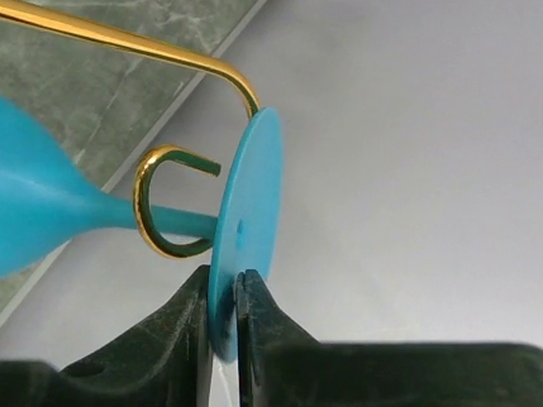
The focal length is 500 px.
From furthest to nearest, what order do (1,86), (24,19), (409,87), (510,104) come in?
(409,87) → (510,104) → (1,86) → (24,19)

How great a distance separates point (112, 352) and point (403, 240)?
0.34 meters

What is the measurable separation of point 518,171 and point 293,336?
0.37 metres

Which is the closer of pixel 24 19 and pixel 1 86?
pixel 24 19

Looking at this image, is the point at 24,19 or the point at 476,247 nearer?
the point at 24,19

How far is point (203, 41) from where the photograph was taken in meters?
0.52

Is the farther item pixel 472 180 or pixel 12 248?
pixel 472 180

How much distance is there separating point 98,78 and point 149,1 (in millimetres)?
87

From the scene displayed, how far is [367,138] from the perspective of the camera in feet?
1.52

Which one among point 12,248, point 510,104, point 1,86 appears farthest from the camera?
point 510,104

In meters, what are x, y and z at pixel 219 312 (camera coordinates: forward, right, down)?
(0.126, -0.013, 0.028)

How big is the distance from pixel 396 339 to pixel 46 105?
326mm

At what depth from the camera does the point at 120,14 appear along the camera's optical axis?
42.8 centimetres

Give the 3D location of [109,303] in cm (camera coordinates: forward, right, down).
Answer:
(44.2, -14.7, 9.1)

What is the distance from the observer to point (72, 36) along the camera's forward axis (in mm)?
96

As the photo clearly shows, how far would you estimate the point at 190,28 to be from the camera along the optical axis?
1.630ft

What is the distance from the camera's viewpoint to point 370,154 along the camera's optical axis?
45.3 centimetres

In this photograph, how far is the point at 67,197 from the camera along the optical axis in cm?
14.5

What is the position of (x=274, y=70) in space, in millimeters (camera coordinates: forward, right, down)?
(558, 2, -148)

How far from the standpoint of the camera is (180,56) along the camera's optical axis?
120mm

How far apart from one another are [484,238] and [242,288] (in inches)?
12.06

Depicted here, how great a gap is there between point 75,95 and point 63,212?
305 mm

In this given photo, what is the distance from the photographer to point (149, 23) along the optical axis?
456 millimetres
